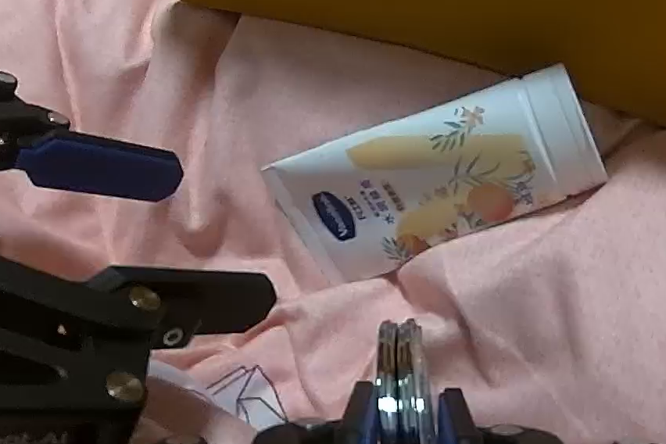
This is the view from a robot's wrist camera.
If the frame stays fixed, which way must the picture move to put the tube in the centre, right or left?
Left
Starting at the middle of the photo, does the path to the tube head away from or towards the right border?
Towards
